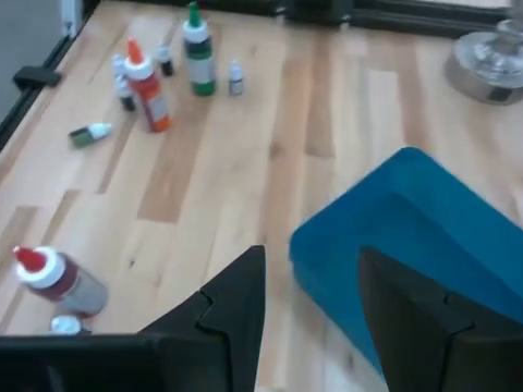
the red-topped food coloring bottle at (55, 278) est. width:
1.3 in
